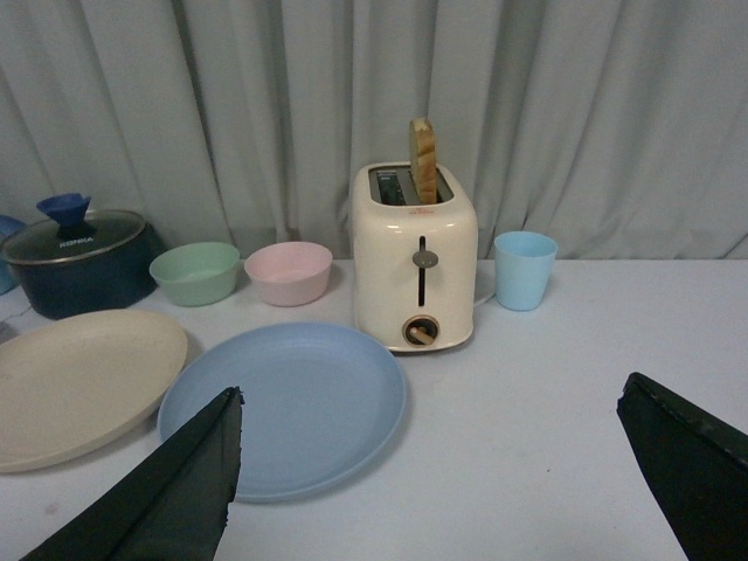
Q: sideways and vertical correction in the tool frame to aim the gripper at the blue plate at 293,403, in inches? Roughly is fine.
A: The gripper should go 3 in left and 10 in down.
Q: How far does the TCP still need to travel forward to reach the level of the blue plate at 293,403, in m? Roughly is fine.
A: I'd say 0.26 m.
